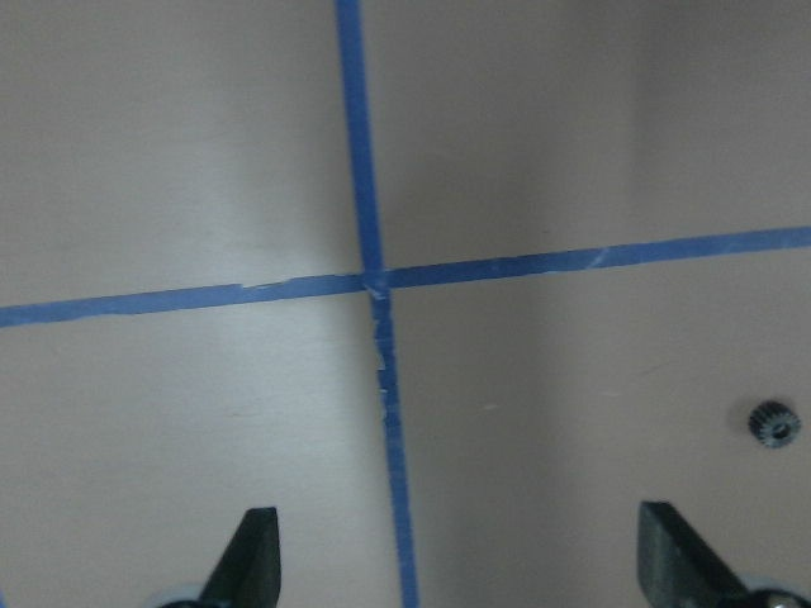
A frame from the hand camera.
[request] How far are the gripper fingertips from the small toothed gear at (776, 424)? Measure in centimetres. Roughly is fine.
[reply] 23 cm.
